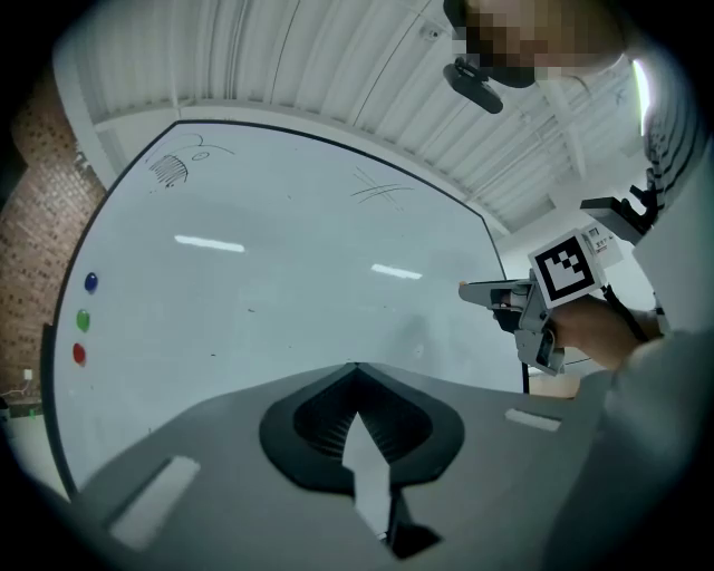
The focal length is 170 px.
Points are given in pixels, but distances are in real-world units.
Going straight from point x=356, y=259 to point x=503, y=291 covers 9.1 in.
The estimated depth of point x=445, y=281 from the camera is 14.4 in.
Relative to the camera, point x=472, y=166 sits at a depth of 62.6 in.
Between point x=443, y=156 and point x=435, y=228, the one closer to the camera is point x=435, y=228.
